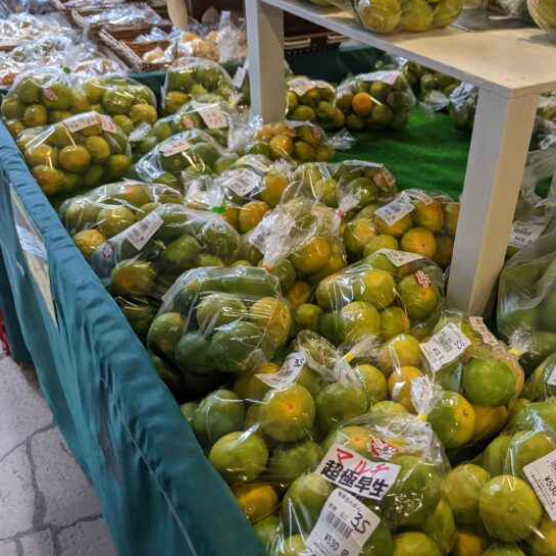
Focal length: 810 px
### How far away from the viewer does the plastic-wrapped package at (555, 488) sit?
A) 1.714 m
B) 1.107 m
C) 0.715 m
C

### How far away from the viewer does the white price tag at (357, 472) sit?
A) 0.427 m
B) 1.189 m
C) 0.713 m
C

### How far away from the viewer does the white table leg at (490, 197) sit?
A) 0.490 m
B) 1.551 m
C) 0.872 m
C

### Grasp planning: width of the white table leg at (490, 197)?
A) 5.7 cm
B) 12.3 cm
A

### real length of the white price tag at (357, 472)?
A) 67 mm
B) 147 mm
A

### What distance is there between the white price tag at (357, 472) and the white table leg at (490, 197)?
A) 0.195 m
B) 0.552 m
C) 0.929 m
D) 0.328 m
D

